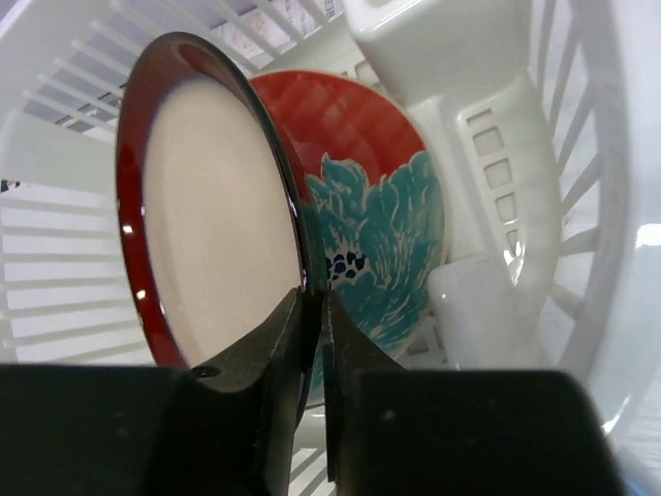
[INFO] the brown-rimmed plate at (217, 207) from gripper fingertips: 9 cm
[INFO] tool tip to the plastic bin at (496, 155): 16 cm
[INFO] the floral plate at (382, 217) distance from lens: 25 cm
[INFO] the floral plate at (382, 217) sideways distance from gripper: 4 cm to the right
